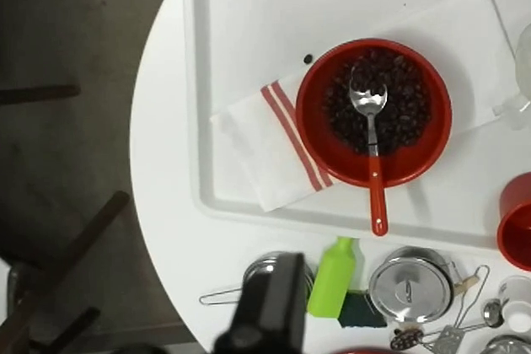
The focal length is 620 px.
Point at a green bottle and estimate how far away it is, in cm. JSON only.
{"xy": [340, 261], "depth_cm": 78.8}
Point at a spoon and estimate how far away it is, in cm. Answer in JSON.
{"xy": [370, 101], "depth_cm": 68.9}
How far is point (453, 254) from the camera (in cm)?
78.3
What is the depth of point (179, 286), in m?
0.895
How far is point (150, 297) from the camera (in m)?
2.035
